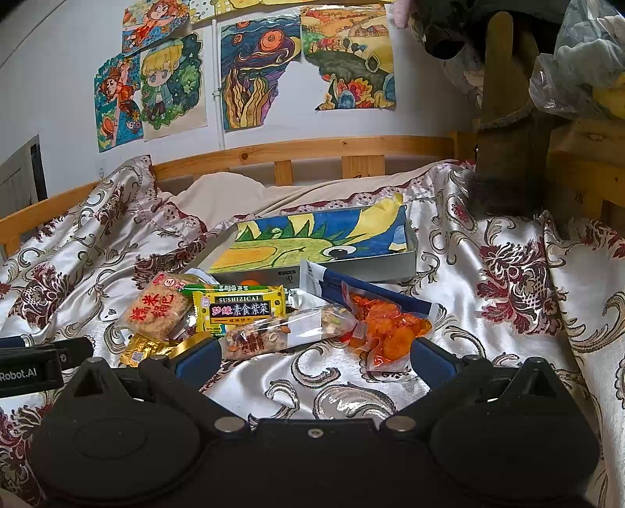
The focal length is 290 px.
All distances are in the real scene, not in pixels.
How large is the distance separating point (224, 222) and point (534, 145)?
0.63 meters

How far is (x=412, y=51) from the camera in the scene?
64.9 cm

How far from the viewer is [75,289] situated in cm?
36.9

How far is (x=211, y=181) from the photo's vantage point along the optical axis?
2.425 ft

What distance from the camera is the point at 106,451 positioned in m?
0.04

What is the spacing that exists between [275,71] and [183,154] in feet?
1.30

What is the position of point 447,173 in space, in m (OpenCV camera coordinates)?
(0.254, -0.186, 0.503)

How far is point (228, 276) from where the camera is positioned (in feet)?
1.28

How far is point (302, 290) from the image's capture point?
373 mm

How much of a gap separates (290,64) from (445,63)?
43.7 centimetres

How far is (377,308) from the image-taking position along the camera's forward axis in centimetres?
26.7

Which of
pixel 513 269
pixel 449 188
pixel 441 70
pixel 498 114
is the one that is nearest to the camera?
pixel 513 269

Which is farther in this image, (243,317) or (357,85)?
(357,85)

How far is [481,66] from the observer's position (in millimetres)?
405

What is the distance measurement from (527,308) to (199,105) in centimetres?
96.6

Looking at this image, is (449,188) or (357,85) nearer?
(449,188)

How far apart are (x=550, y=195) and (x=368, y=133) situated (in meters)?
0.56

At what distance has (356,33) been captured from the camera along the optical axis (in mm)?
643

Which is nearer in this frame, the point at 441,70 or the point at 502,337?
the point at 502,337

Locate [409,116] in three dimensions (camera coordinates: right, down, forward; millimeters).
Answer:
(273, -449, 741)

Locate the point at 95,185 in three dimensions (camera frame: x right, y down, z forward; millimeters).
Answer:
(-661, -251, 662)

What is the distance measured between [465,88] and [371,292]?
57.0cm

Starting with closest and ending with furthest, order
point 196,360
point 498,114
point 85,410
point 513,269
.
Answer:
point 85,410, point 196,360, point 513,269, point 498,114
